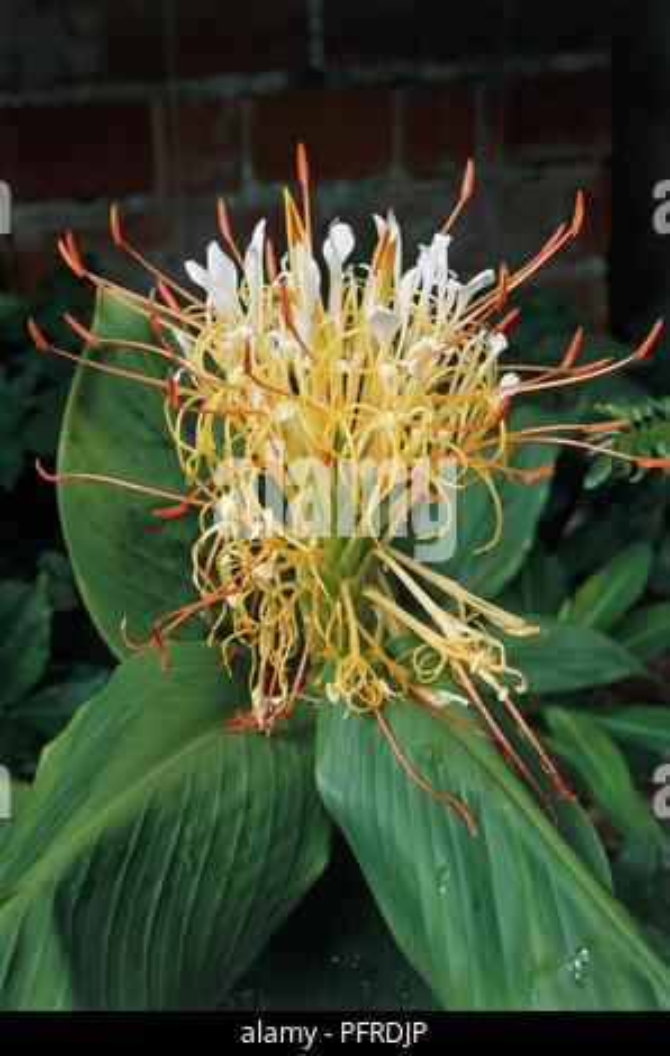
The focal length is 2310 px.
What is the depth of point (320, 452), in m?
0.89
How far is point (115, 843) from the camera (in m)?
0.87
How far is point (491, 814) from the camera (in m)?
0.87
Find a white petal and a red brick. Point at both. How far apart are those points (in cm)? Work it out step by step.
White petal: pixel (223, 279), depth: about 88.8 cm
Red brick: pixel (324, 131), depth: about 164.2 cm
Offset across the image: about 19.0 cm
Depth offset = 164.2 - 88.8 = 75.4 cm
Distance = sqrt(offset across the image^2 + depth offset^2) = sqrt(19.0^2 + 75.4^2) = 77.8 cm
